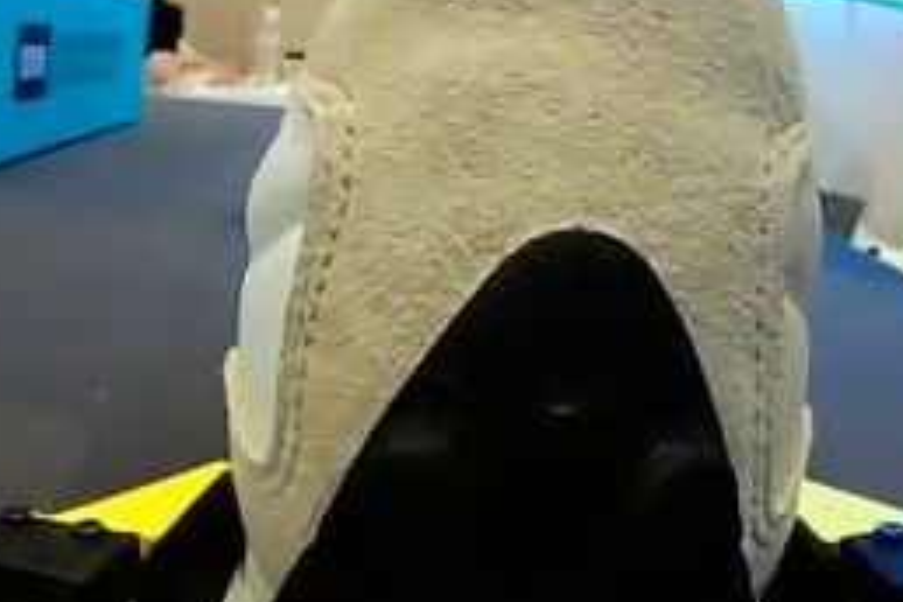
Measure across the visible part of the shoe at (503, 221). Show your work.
Physical size ≈ 7.0 cm
Edge pixels: (249, 232), (816, 208)
Size in the image = sqrt((816 - 249)^2 + (232 - 208)^2) = 568 px
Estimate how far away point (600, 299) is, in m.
0.07
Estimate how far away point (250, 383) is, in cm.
8.4
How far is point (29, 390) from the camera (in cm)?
17.8
